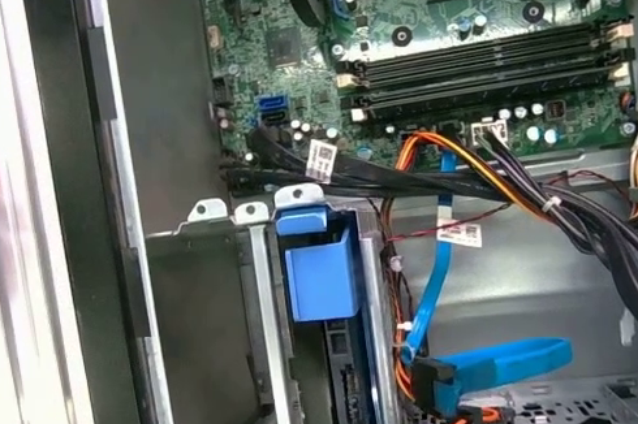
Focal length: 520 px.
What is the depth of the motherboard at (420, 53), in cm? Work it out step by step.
Real span ~ 24.5 cm
Endpoints: (210, 53), (632, 53)
Apparent span = 632 - 210 = 422 px
Distance = focal length * real span / apparent span = 520 * 24.5 / 422 = 30.2 cm
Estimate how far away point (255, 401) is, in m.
0.338
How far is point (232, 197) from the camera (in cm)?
33.3
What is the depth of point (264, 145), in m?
0.270
